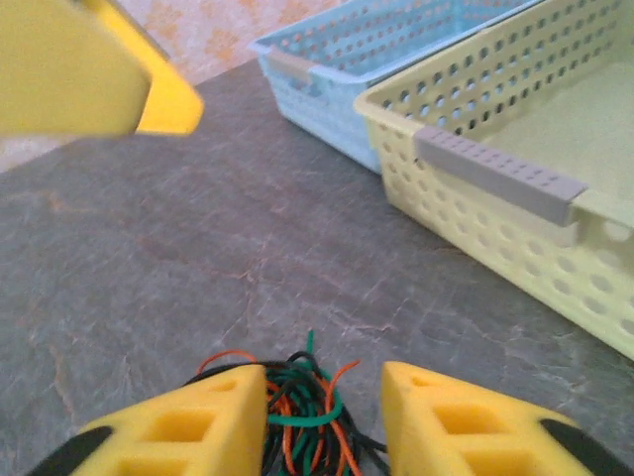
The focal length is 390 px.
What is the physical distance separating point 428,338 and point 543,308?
0.060 metres

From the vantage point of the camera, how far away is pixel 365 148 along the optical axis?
297mm

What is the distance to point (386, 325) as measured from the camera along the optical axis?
209 mm

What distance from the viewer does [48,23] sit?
6.7 cm

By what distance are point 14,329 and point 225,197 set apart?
0.604 feet

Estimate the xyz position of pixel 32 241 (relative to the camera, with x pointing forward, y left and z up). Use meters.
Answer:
(0.371, 0.279, -0.006)

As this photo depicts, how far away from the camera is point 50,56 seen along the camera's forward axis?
2.69 inches

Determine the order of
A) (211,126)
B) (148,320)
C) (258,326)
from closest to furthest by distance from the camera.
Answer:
1. (258,326)
2. (148,320)
3. (211,126)

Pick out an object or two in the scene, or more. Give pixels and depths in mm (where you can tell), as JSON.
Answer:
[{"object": "table", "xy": [149, 258], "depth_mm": 305}, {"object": "tangled cables", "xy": [302, 402]}]

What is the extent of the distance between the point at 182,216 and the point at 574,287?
29.0 centimetres

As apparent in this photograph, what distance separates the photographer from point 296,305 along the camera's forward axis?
0.234m

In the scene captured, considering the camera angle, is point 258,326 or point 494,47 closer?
point 258,326

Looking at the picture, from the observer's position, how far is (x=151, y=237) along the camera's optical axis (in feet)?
1.069

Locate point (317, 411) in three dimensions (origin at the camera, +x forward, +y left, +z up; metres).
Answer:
(0.156, 0.001, -0.071)

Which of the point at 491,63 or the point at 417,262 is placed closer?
the point at 417,262

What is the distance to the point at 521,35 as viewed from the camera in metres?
0.281

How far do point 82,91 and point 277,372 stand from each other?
0.432 feet

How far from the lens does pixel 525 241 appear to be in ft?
0.576
